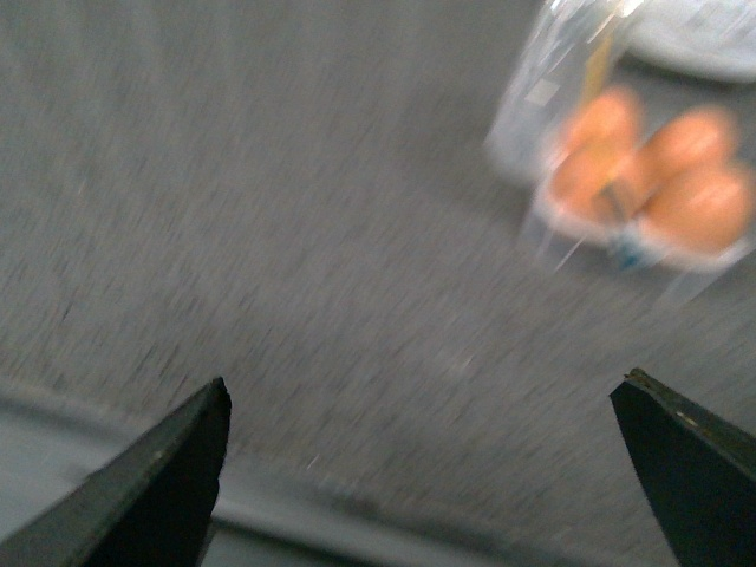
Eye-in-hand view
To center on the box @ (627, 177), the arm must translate right.
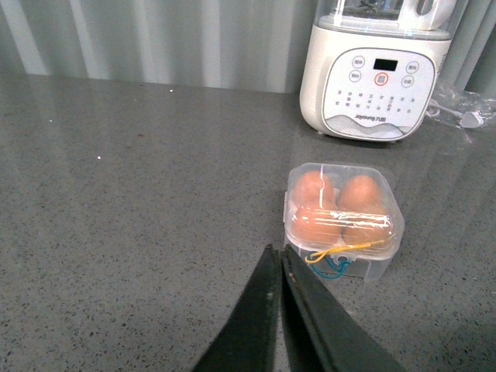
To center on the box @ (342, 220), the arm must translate right.
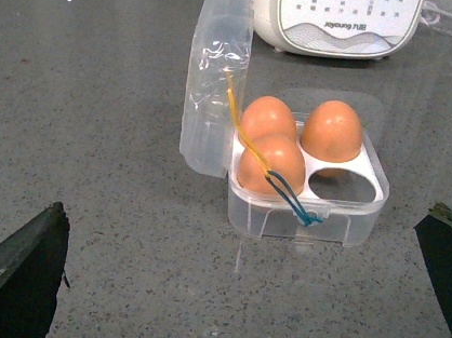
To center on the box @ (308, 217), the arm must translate right.
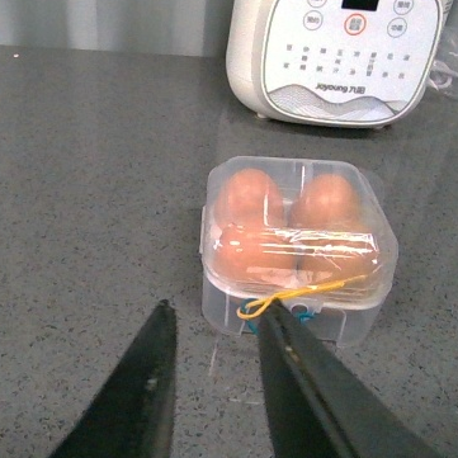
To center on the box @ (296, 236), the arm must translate right.
